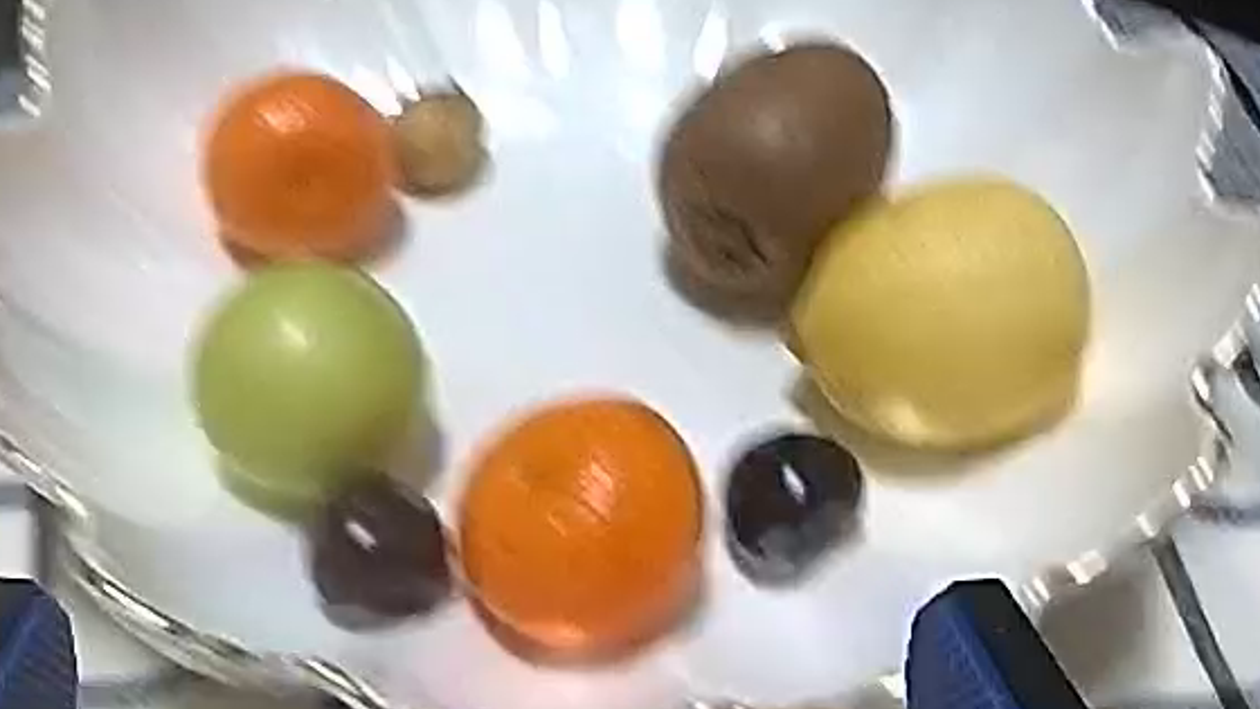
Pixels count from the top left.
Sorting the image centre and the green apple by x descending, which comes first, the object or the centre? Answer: The centre.
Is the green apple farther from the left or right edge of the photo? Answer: Right.
